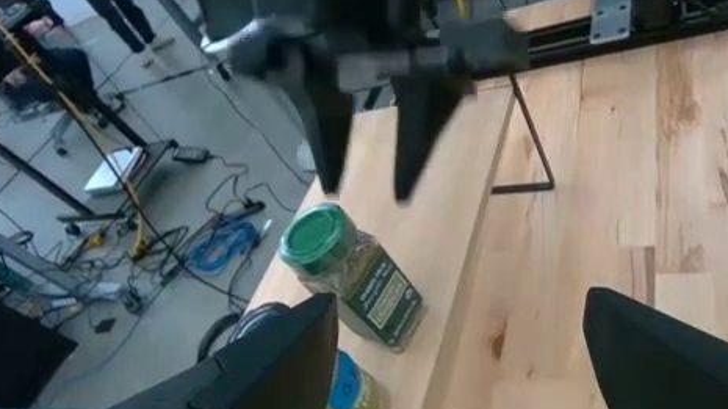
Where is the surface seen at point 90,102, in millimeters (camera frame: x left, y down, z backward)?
(1511, -561, -3013)

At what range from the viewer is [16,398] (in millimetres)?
2194

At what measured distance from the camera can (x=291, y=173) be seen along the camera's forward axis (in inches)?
95.58

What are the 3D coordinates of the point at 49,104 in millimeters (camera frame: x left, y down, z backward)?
(1890, -600, -3301)

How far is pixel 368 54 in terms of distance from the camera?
11.71 inches

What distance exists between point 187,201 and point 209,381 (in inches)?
111.91

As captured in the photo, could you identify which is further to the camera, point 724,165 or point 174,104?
point 174,104

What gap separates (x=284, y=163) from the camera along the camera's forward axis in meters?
2.525

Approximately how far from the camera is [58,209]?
329.3 cm

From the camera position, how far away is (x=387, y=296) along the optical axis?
0.320m

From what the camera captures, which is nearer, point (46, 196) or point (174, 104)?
point (46, 196)

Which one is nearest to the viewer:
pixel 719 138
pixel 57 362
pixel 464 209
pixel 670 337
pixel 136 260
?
pixel 670 337

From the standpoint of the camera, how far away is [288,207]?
2.248m

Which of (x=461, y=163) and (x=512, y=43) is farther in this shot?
(x=461, y=163)

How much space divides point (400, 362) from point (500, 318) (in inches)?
7.42

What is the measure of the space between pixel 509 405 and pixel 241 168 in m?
2.430

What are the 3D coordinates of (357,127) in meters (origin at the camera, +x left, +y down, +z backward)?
(0.005, -0.084, -0.566)

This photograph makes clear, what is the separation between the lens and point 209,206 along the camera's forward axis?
8.539 ft

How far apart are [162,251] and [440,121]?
2.467 meters

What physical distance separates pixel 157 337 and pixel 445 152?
195.2cm

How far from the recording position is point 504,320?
0.482 metres

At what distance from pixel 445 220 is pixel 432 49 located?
16.3 cm

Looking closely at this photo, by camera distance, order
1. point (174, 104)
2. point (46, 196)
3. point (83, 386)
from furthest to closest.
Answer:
point (174, 104) → point (46, 196) → point (83, 386)
